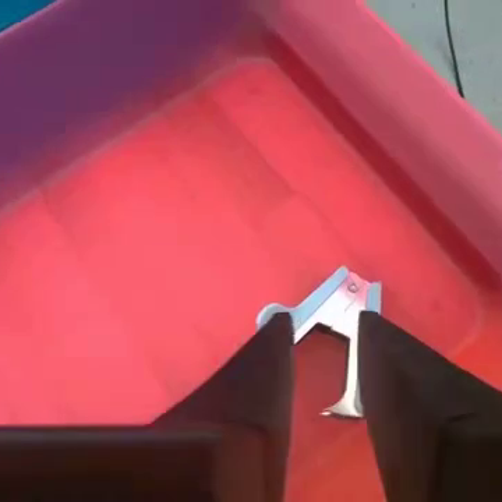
- lateral move to align with the pale staple remover at x=339, y=314: right: 0.4 inches
